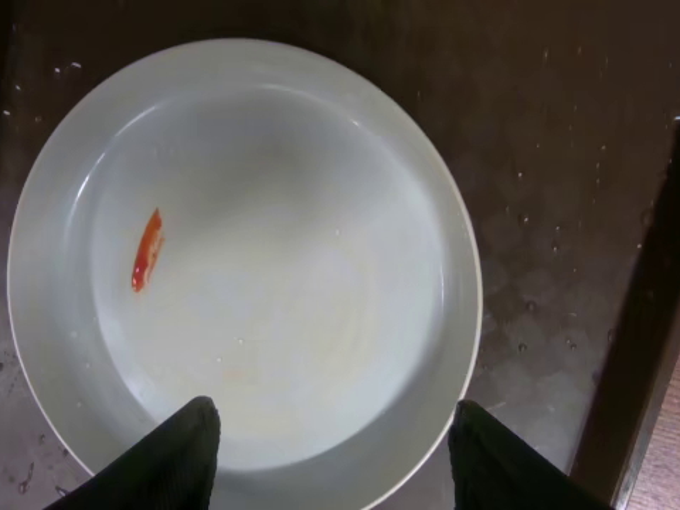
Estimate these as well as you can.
For pixel (628, 135) and pixel (160, 247), whose distance to the camera is larger?

pixel (160, 247)

For pixel (112, 210) and pixel (612, 265), whose distance to the camera is larger?

pixel (112, 210)

distance from camera to pixel (344, 488)? Measure in metres. No need to be exact.

approximately 0.19 meters

